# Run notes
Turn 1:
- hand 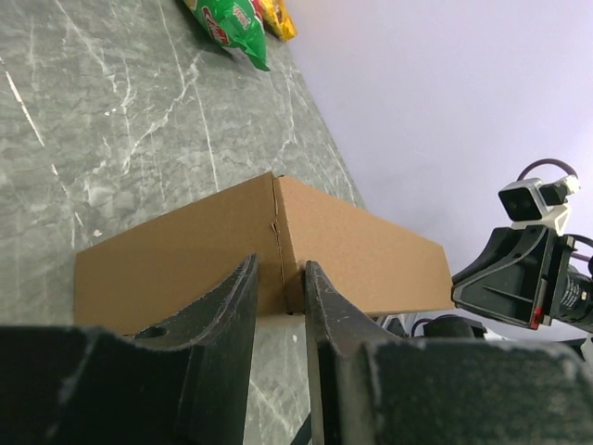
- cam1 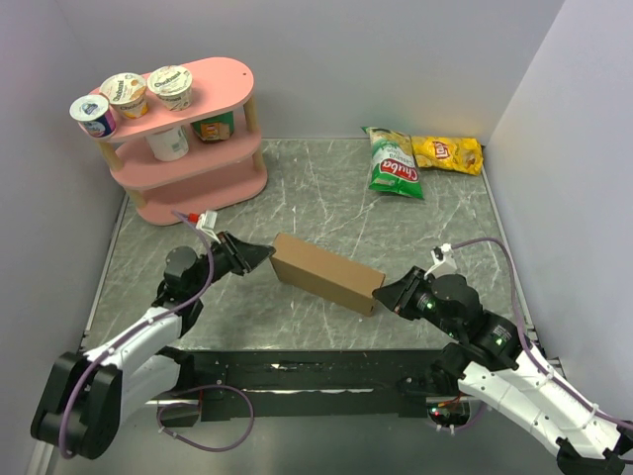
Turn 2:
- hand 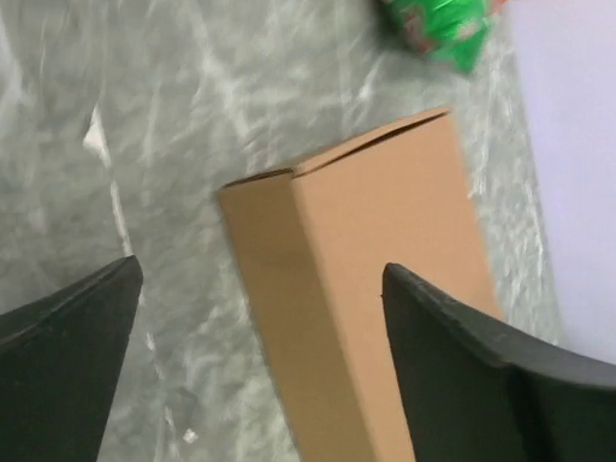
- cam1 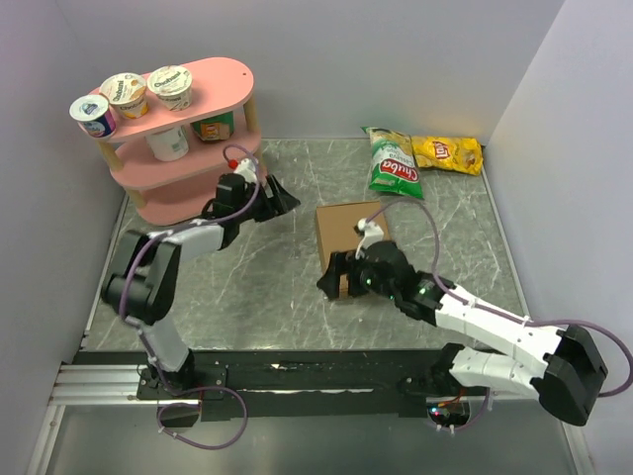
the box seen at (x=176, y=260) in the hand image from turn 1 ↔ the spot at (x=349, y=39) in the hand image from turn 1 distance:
28.8 in
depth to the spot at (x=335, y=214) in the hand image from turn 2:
9.8 in
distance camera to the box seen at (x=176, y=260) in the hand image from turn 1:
7.3 in
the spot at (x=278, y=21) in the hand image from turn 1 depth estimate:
29.1 in
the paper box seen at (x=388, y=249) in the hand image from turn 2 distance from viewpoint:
11.1 in
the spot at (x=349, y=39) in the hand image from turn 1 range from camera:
30.1 in
